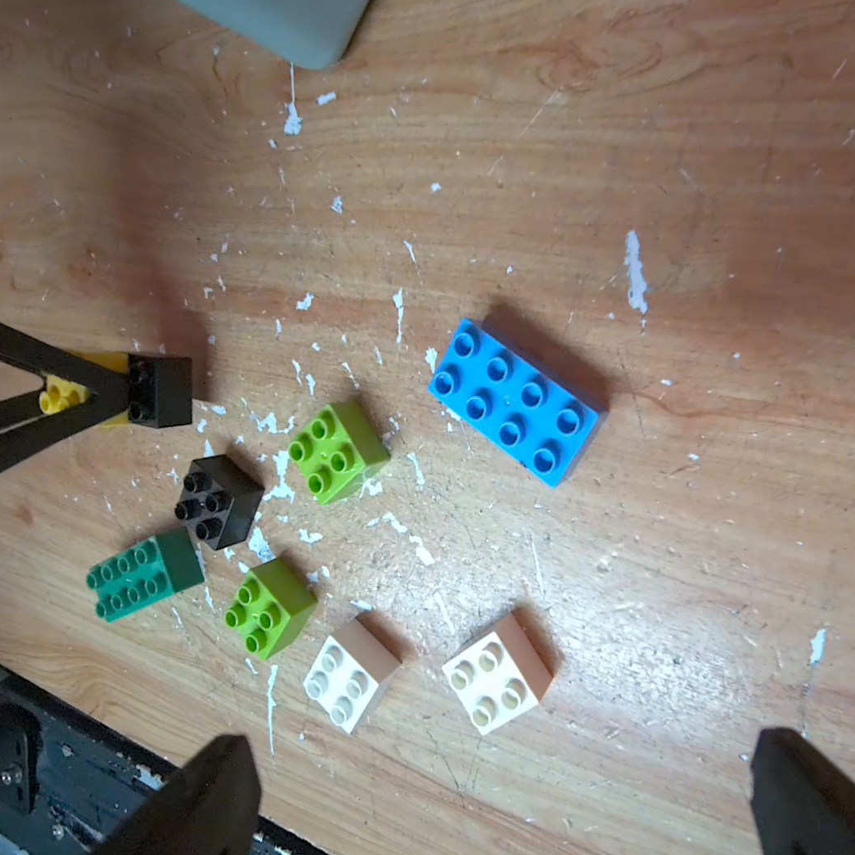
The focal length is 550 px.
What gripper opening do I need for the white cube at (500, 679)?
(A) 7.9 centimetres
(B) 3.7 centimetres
(B)

